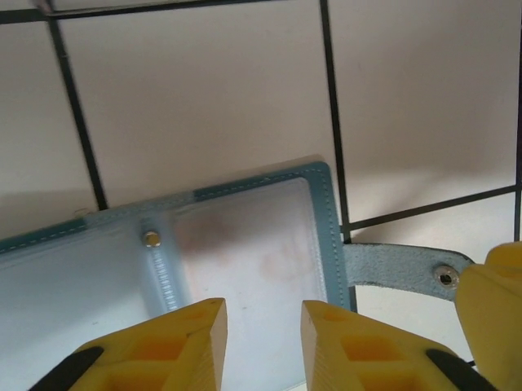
1. distance gripper fingertips→the pale credit card located at (253, 244)? [mm] Reply in plain English.
The gap between the jaw tips and the pale credit card located at (253, 244) is about 49 millimetres.
